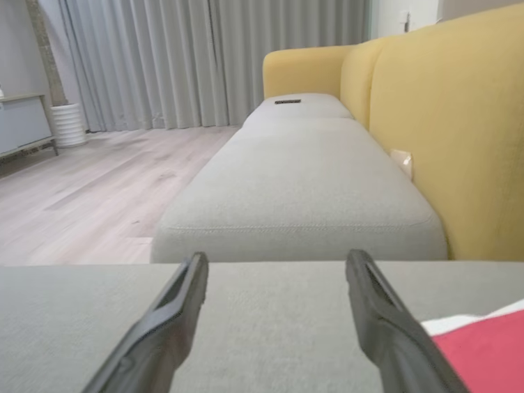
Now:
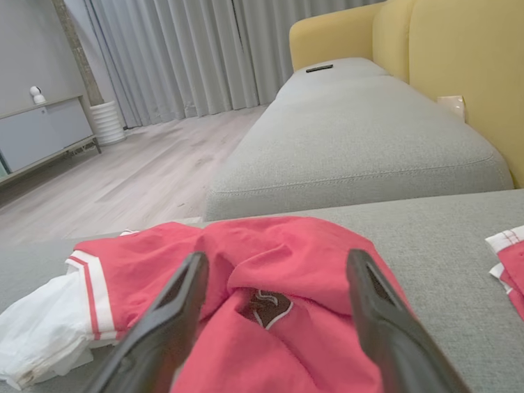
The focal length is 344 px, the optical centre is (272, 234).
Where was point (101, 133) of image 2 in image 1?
[60, 135]
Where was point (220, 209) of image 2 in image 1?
[169, 245]
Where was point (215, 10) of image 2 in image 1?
[193, 28]
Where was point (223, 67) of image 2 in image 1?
[195, 84]
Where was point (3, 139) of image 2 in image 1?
out of view
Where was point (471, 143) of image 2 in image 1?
[412, 204]
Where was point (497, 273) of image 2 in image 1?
hidden
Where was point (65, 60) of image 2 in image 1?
[30, 56]
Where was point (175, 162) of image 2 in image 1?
[136, 174]
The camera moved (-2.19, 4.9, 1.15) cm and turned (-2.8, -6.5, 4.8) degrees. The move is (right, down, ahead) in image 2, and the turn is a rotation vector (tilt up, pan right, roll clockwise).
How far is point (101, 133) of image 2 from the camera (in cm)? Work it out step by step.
In image 1: (60, 135)
Lens distortion: small
Corrected for the turn = (60, 135) rotated by (2.8, 6.5, -4.8) degrees = (100, 139)
Disparity in y = 139 - 133 = 6 px, too small to triangulate
Estimated depth ≈ 317.8 cm
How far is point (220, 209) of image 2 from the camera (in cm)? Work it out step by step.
In image 1: (169, 245)
Lens distortion: small
Corrected for the turn = (169, 245) rotated by (2.8, 6.5, -4.8) degrees = (211, 235)
Disparity in y = 235 - 209 = 26 px
Pixels from centre = 235 - 234 = 1 px
Depth = (focal length × move down - pixels from centre × move ahead) / disparity = (344 × 4.9 - 1 × 1.15) / 26 = (1685.6 - 1.15) / 26 = 1684.45 / 26 = 64.8 cm
